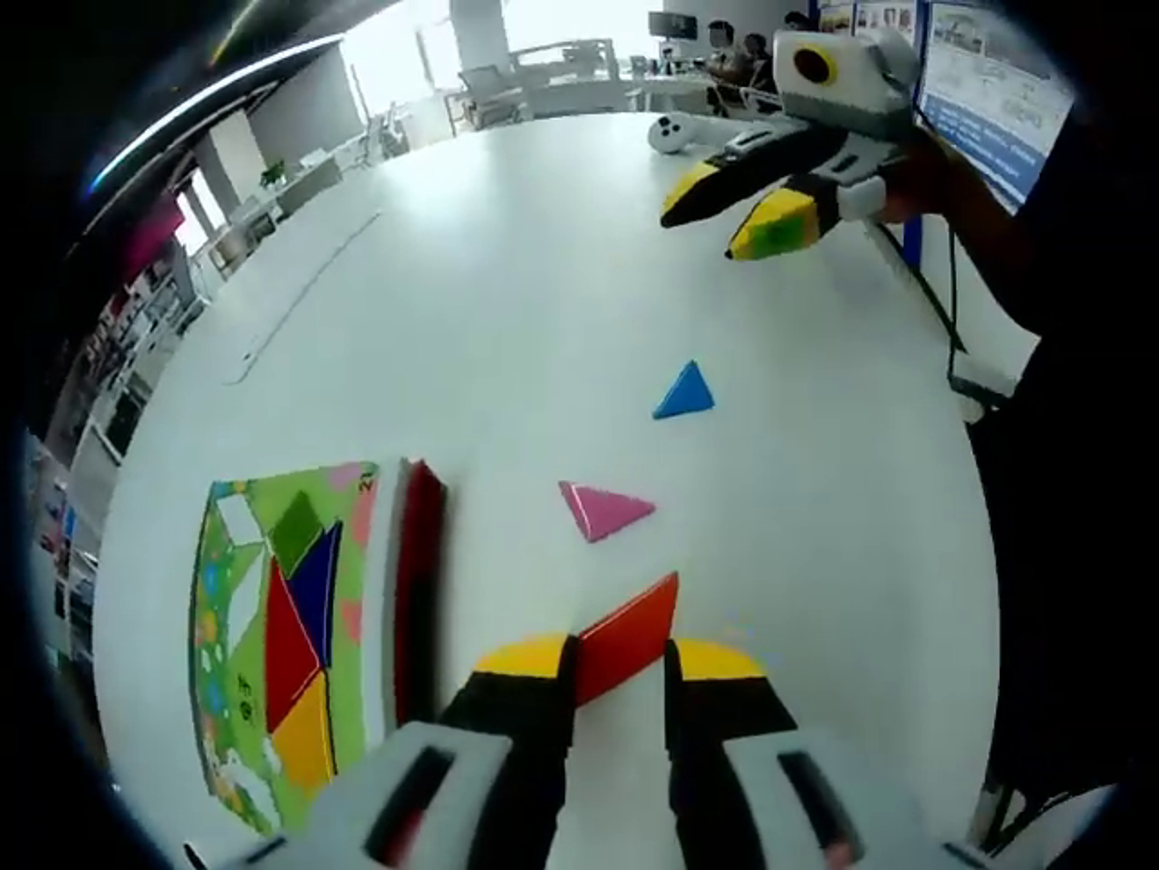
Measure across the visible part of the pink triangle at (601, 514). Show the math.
Actual size ≈ 2.0 cm
Edges: (596, 540), (607, 492)
Size in the image = √((607 − 596)² + (540 − 492)²) = 49 px
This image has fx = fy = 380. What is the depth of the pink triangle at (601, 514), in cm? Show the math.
Distance from the camera = focal length × actual size / size in the image = 380 × 2.0 / 49 = 15.5 cm
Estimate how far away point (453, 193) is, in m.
0.345
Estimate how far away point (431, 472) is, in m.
0.167
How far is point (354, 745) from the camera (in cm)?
8.8
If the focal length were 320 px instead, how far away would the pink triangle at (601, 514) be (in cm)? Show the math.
Distance from the camera = focal length × actual size / size in the image = 320 × 2.0 / 49 = 13.1 cm
